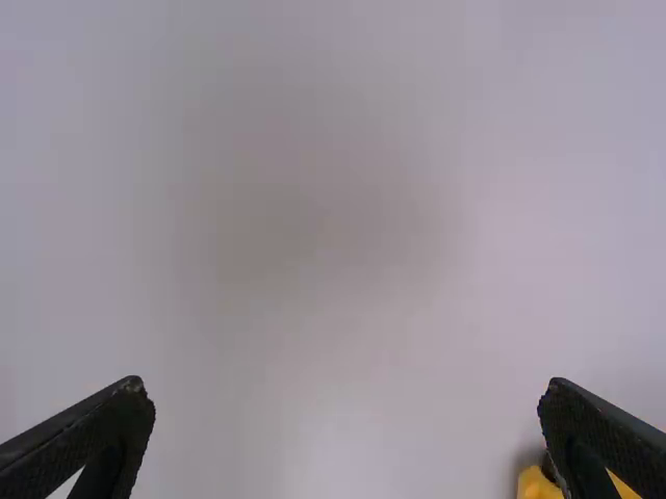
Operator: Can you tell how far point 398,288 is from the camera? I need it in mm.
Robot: roughly 194 mm
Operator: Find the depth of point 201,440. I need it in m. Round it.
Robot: roughly 0.22 m
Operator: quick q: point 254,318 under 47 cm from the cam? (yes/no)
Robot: yes
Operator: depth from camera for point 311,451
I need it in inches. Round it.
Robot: roughly 9 in
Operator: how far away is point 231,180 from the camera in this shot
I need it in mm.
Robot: roughly 187 mm
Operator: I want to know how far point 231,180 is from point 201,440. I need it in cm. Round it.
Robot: roughly 14 cm
